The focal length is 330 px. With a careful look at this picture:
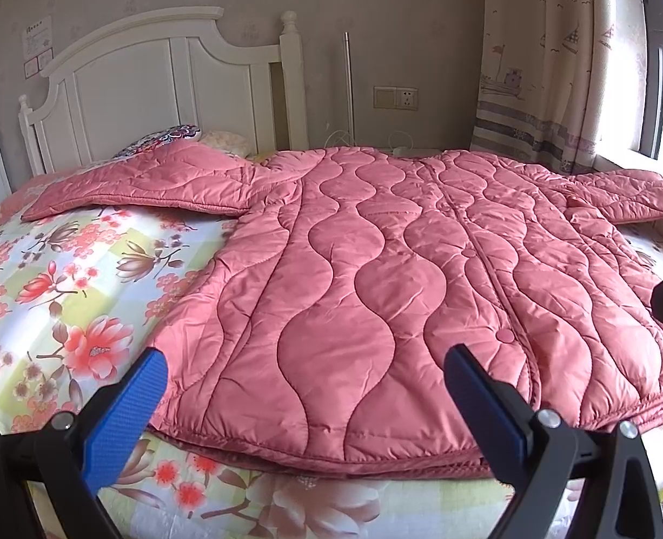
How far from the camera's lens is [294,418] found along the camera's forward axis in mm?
172

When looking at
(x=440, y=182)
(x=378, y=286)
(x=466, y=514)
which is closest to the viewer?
(x=466, y=514)

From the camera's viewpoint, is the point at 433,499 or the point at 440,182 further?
the point at 440,182

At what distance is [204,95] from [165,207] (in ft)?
3.110

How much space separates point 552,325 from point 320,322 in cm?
17.2

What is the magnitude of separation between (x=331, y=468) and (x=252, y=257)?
20.6 cm

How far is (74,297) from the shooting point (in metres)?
0.270

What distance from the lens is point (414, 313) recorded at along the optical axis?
0.240 m

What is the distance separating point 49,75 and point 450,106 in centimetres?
189.8

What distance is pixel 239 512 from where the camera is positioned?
144 mm

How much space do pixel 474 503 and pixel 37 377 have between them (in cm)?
34.3

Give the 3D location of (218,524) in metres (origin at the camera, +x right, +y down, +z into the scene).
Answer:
(-0.058, 0.142, 0.136)

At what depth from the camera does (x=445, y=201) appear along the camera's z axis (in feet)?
1.350

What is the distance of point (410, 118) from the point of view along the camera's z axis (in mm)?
1202

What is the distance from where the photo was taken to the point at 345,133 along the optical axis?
4.048 feet

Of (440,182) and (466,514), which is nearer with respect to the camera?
(466,514)

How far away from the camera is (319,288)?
271 millimetres

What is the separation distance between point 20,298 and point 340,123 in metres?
1.217

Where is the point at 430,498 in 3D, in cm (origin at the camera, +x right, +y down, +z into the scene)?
(5.7, 12.7, 14.8)

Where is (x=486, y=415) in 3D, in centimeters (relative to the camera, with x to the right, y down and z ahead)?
(4.3, 4.0, 7.7)

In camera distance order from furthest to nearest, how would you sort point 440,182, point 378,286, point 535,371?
1. point 440,182
2. point 378,286
3. point 535,371

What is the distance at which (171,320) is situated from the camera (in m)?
0.223

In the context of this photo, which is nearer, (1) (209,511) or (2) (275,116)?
(1) (209,511)
